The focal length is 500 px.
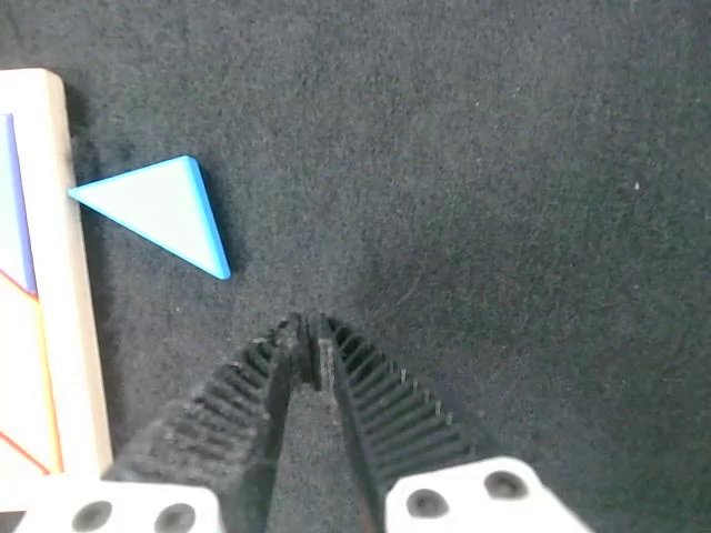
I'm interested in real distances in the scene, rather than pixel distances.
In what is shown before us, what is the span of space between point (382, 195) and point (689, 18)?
9.6cm

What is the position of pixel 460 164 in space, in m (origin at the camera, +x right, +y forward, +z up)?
(0.031, 0.141, 0.026)

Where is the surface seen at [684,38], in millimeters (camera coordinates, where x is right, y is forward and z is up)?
(91, 137, 60)

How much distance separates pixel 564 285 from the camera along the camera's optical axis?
0.472 feet

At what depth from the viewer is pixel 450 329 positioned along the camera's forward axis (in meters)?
0.145

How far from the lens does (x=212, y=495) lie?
74mm

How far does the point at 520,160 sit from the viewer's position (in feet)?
0.461

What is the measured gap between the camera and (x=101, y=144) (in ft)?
0.464

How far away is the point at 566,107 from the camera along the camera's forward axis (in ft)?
0.456

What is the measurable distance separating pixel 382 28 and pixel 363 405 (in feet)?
0.328

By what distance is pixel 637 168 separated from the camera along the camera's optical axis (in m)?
0.140

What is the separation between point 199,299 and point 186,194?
0.031 m

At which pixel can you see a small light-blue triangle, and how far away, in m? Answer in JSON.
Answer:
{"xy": [161, 210], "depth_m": 0.136}

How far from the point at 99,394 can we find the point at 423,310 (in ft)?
0.312

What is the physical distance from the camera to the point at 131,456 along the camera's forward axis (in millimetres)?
83
